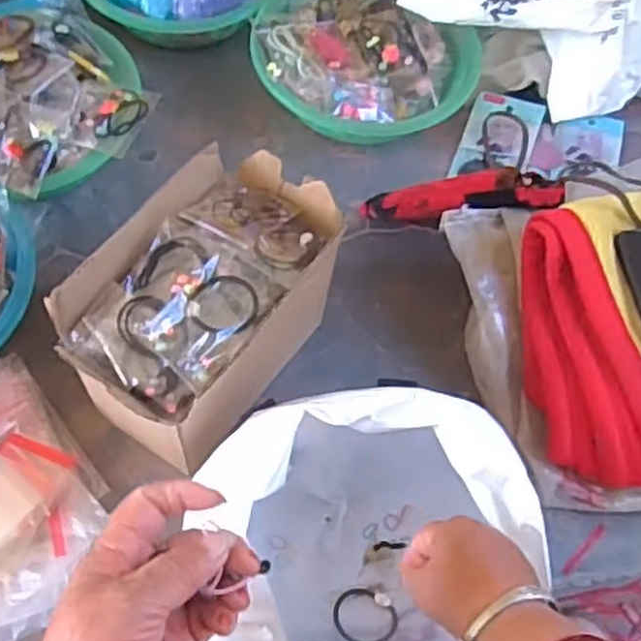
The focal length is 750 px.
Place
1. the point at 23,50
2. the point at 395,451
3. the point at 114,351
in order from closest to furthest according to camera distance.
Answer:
the point at 114,351
the point at 395,451
the point at 23,50

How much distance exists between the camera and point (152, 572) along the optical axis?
0.33 metres

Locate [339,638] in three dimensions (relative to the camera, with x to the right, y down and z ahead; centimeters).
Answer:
(1.5, 25.3, 59.0)

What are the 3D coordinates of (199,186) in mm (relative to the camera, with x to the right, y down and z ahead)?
(-95, -104, 586)

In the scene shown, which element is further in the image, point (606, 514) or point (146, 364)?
point (606, 514)

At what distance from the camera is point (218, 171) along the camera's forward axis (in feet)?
1.96

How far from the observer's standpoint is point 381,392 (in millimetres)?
518

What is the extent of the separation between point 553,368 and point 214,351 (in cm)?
30.2

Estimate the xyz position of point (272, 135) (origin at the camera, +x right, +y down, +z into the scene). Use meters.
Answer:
(-0.053, -0.201, 0.826)

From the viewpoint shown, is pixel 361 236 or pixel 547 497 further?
pixel 361 236

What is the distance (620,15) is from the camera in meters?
0.71

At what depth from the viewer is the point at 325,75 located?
786mm

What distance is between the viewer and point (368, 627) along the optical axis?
1.966 feet

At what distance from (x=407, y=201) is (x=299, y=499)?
0.29m

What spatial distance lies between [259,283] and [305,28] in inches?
15.36

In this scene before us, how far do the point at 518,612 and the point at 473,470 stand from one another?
109 millimetres

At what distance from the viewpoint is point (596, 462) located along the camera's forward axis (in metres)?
0.64

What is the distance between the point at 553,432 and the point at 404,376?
14.0 centimetres

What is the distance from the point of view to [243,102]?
859mm

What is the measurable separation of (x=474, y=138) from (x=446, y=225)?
179 millimetres

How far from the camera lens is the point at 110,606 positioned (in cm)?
31.3

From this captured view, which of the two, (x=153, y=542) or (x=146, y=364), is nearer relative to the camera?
(x=153, y=542)

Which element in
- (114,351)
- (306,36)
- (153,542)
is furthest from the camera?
(306,36)
